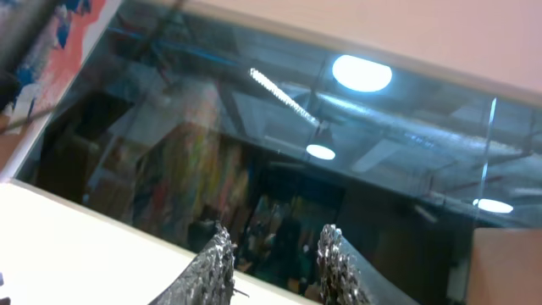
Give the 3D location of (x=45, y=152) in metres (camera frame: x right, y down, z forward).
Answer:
(-0.929, 0.007, 1.133)

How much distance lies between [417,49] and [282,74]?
0.522 metres

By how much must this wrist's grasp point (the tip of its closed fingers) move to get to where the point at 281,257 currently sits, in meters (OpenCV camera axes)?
(0.045, 0.331, 0.845)

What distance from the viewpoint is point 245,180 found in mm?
1114

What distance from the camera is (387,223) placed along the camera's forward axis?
966mm

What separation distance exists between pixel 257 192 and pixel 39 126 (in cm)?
94.3

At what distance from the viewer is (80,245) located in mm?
831

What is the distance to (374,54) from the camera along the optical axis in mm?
1021

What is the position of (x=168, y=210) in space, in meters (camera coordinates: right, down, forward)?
(-0.381, 0.227, 1.050)

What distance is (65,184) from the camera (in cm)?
106.5

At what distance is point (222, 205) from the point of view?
1.072m

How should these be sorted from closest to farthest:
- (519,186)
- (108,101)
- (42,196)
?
(519,186), (42,196), (108,101)

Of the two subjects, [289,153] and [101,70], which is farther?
[101,70]

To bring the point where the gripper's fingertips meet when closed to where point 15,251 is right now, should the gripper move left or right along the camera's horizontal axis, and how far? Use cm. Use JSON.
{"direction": "left", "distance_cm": 68.9}

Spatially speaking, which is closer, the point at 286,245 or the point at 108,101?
the point at 286,245

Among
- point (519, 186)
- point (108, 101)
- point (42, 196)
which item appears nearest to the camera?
point (519, 186)

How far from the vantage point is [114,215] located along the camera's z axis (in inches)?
39.77

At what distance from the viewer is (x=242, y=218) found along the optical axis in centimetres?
103.9

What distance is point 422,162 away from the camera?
100.2 centimetres

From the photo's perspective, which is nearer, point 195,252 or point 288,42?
point 195,252

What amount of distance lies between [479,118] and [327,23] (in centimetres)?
65.1

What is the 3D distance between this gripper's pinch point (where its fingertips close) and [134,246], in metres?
0.945

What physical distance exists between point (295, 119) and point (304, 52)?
286 mm

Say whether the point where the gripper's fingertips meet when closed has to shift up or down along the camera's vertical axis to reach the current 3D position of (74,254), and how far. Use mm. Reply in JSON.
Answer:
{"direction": "down", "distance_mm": 265}

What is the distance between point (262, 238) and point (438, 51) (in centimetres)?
89.5

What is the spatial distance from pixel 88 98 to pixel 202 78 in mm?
521

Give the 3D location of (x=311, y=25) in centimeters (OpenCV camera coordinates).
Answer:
(17.2, -50.6, 110.6)
